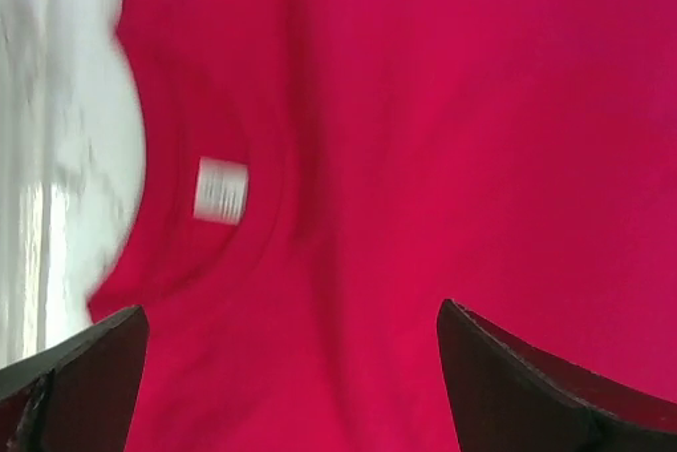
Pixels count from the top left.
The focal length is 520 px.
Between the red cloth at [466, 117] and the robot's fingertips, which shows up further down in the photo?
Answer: The robot's fingertips.
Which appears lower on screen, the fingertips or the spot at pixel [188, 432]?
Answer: The spot at pixel [188, 432].
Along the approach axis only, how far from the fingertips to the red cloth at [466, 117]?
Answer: 20.7cm.
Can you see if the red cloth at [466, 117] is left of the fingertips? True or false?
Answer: False.
